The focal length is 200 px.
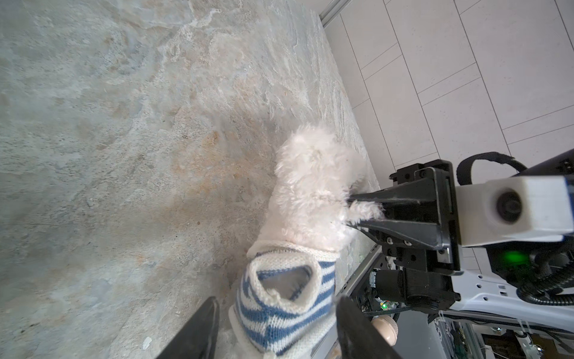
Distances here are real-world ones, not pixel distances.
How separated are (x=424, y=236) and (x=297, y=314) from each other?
0.420 feet

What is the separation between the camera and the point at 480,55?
51.0cm

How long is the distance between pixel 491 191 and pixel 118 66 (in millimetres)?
379

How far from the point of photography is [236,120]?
0.33 meters

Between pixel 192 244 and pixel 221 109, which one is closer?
pixel 192 244

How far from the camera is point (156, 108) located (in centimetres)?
24.9

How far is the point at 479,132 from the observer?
540 millimetres

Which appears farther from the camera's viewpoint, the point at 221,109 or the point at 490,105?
the point at 490,105

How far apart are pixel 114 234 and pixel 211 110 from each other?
0.20 metres

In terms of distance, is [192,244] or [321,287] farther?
[192,244]

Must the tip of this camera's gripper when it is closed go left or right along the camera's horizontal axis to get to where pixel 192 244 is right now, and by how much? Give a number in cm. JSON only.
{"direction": "left", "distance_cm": 10.0}

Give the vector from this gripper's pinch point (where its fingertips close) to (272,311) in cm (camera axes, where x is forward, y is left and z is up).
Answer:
(3.2, 0.2, -2.0)

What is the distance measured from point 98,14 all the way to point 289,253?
33.0 centimetres

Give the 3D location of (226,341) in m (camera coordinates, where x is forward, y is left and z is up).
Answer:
(0.238, 0.060, -0.166)

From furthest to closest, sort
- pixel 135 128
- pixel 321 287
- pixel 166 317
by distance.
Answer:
pixel 135 128, pixel 166 317, pixel 321 287

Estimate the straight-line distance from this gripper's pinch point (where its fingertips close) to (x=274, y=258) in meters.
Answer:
0.06

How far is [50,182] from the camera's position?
0.17 meters

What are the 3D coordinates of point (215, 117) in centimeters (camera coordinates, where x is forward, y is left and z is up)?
(30.4, 9.4, 10.4)

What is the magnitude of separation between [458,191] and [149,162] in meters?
0.32

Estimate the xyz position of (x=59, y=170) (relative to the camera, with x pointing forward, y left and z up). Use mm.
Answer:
(180, 196, 18)

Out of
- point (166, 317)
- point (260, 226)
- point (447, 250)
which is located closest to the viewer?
point (447, 250)

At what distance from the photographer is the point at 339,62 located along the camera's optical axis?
73.3 centimetres

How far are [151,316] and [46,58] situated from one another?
0.26m

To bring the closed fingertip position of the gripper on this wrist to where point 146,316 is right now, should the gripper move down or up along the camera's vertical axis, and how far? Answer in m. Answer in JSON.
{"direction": "down", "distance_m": 0.063}

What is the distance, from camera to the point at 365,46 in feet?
2.19

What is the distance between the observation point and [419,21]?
22.49 inches

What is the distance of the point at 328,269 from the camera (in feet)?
0.56
